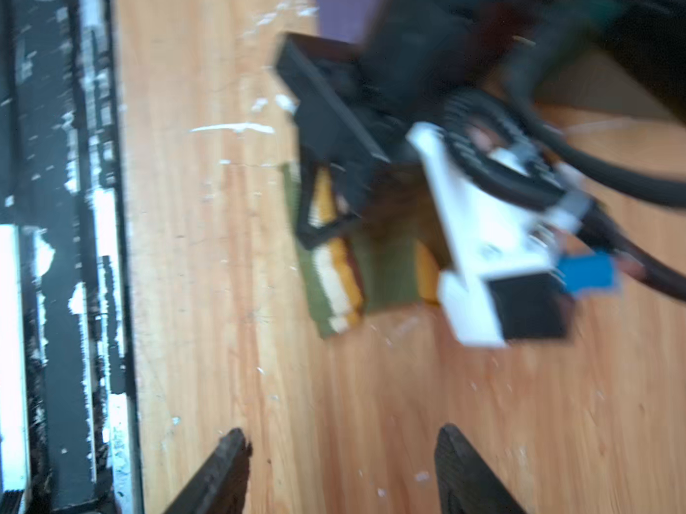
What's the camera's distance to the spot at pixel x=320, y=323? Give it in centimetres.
21.6 cm or so.
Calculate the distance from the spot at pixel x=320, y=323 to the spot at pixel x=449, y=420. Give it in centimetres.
I'd say 12.9 cm.
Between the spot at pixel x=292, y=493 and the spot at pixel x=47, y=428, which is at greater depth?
It would be the spot at pixel x=292, y=493.
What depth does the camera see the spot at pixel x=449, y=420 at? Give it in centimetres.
That's 25.4 cm.
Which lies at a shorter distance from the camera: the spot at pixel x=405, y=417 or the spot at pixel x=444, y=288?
That's the spot at pixel x=444, y=288.
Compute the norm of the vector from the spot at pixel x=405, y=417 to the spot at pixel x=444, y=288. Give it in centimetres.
Best guess: 13.8 cm.
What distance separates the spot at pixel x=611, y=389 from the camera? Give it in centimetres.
The depth is 31.0 cm.
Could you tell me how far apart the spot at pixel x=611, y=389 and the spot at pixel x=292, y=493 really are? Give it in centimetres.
Best guess: 30.2 cm.
